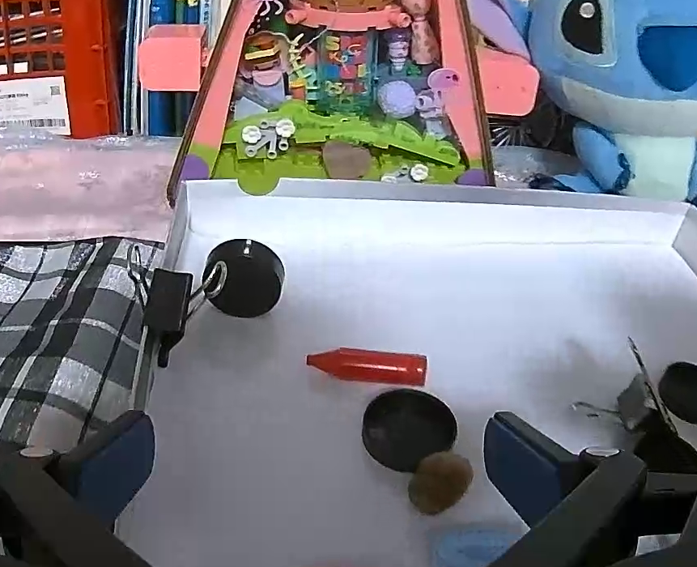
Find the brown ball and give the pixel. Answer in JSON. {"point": [441, 482]}
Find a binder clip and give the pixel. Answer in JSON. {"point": [635, 399]}
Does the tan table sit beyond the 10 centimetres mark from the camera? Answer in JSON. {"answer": null}
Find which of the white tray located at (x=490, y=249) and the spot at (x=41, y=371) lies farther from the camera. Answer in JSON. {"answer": "white tray located at (x=490, y=249)"}
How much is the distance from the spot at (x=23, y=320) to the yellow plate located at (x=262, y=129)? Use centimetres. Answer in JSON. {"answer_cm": null}
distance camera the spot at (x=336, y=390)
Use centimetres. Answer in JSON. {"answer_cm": 22.6}
